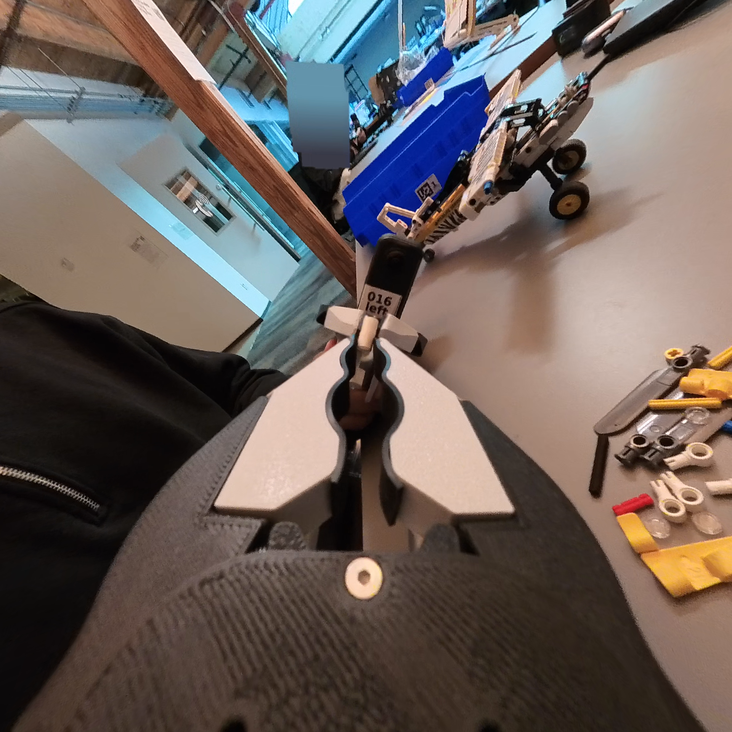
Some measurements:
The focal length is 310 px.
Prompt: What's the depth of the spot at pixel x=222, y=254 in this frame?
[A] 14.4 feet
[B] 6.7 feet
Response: A

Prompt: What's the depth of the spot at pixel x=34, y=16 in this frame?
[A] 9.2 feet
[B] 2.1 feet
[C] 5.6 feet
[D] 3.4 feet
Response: A

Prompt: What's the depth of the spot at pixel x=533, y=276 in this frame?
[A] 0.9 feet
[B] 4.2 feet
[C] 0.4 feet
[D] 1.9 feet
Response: A

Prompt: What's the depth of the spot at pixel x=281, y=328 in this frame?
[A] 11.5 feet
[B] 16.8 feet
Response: A

